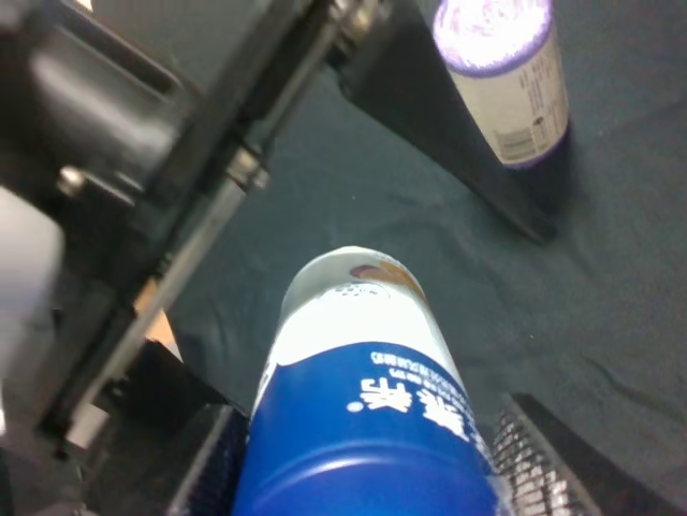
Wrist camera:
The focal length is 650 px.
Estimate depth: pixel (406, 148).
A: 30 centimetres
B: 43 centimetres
B
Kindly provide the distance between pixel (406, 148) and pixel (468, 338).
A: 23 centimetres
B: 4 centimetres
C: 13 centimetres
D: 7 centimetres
C
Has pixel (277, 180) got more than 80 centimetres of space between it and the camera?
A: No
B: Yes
A
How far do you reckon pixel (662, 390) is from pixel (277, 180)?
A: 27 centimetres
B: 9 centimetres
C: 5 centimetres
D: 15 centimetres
A
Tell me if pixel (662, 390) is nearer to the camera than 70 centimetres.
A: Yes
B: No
A
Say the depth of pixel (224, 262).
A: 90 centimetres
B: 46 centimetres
B
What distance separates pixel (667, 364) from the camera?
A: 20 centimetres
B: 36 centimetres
B
